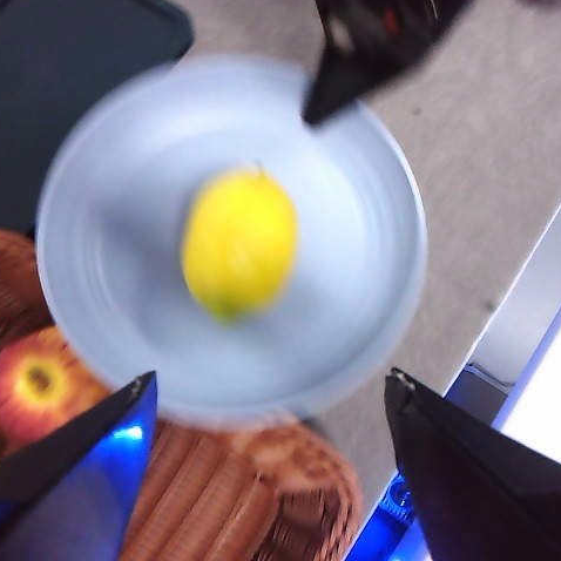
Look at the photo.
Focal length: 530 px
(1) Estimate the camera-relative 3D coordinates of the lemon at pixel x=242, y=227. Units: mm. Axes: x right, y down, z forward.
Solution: -14, -24, 244
